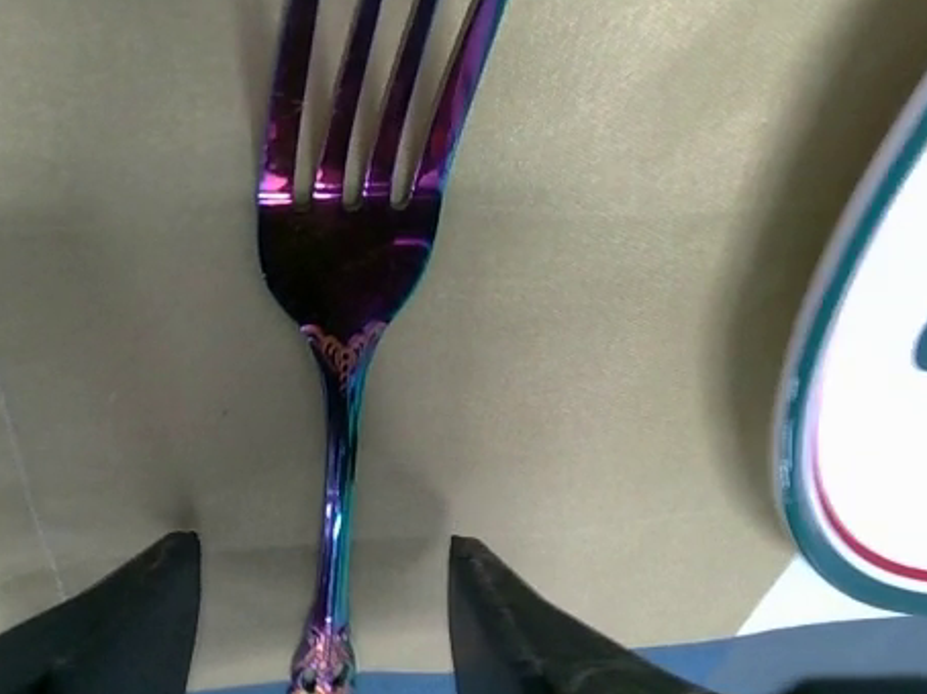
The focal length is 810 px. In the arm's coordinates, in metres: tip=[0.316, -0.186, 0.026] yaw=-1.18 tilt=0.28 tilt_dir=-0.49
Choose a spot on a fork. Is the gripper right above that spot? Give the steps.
Fork: pixel (346, 256)
Where the gripper would land: (316, 533)
Gap right in the picture: about 0.005 m
Gap up in the picture: about 0.057 m
Picture right, in the arm's axes = (cos(yaw), sin(yaw)) = (cos(-1.18), sin(-1.18)) = (0.381, -0.925)
Picture up, in the arm's axes = (-sin(yaw), cos(yaw)) = (0.925, 0.381)
Move = gap right * picture right + gap up * picture up = 0.005 * (0.381, -0.925) + 0.057 * (0.925, 0.381) = (0.055, 0.017) m
New position = tip + move = (0.316, -0.186) + (0.055, 0.017) = (0.371, -0.169) m
Length of the move = sqrt(0.055^2 + 0.017^2) = 0.058 m
Lined up (within 0.02 m)? 0.058 >= 0.02, so no
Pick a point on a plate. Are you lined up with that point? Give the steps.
Plate: pixel (899, 394)
Where the gripper would land: (316, 533)
Gap right in the picture: about 0.117 m
Gap up in the picture: about 0.018 m
Picture right, in the arm's axes = (cos(yaw), sin(yaw)) = (cos(-1.18), sin(-1.18)) = (0.381, -0.925)
Picture up, in the arm's axes = (-sin(yaw), cos(yaw)) = (0.925, 0.381)
Move = gap right * picture right + gap up * picture up = 0.117 * (0.381, -0.925) + 0.018 * (0.925, 0.381) = (0.061, -0.101) m
New position = tip + move = (0.316, -0.186) + (0.061, -0.101) = (0.377, -0.287) m
Length of the move = sqrt(0.061^2 + (-0.101)^2) = 0.118 m
Lined up (within 0.02 m)? 0.118 >= 0.02, so no
